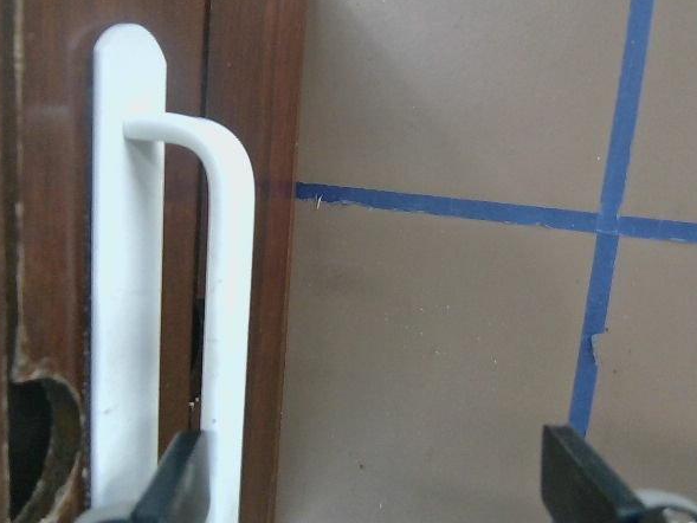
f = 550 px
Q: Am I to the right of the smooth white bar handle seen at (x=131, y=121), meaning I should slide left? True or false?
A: True.
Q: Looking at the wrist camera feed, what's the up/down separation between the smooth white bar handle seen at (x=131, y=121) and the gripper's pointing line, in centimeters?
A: Should be 9.0 cm up.
